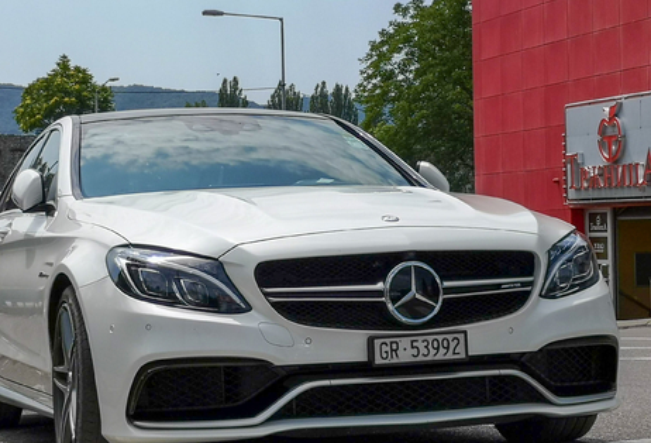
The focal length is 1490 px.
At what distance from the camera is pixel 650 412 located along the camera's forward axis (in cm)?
770

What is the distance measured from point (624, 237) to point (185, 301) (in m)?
34.3

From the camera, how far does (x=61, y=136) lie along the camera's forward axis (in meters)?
7.18

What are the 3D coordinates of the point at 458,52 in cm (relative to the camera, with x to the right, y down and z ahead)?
(530, -670, 5967)

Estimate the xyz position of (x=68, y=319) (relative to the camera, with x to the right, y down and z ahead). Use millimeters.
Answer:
(-1007, 383, 5811)

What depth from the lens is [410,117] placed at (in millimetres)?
60103

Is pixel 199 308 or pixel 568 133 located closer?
pixel 199 308

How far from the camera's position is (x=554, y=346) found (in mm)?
5678

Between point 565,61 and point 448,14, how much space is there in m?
21.0

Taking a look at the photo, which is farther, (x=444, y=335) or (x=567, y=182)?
(x=567, y=182)

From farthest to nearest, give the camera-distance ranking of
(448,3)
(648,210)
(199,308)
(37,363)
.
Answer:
(448,3) → (648,210) → (37,363) → (199,308)

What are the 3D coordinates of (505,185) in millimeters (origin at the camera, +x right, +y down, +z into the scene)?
(5181, -1035, 43165)

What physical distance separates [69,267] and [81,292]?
207 mm

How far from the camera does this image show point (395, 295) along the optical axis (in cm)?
538

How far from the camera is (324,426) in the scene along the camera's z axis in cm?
534

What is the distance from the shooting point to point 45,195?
6.98 meters

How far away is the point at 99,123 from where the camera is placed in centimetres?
716

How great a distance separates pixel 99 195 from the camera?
21.1ft

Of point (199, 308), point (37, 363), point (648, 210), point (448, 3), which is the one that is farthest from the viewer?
point (448, 3)

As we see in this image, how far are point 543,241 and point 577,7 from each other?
111 feet

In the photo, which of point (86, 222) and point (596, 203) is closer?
point (86, 222)

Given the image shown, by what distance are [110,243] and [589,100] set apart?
3377 cm

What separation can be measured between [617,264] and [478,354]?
3427 centimetres
